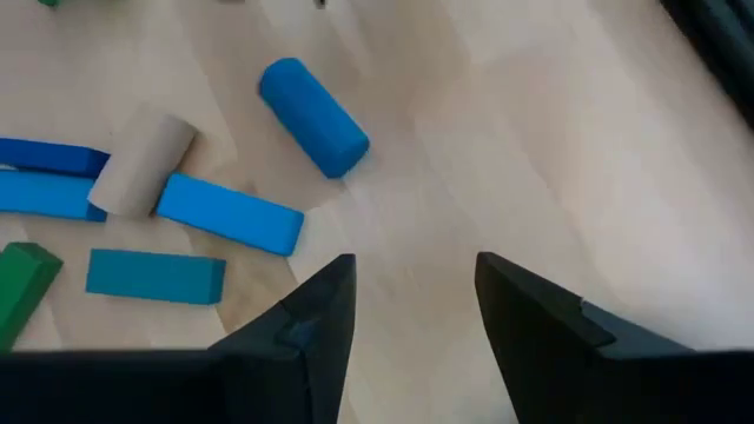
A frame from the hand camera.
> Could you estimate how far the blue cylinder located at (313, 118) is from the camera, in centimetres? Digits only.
19.3
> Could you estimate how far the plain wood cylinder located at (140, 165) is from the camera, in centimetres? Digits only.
20.1
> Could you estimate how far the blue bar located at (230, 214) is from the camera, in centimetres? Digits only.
20.4
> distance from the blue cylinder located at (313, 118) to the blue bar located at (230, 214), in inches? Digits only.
2.7
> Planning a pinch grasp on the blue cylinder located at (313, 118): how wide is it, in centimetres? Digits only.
2.8
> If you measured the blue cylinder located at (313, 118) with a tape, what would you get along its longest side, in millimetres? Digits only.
67
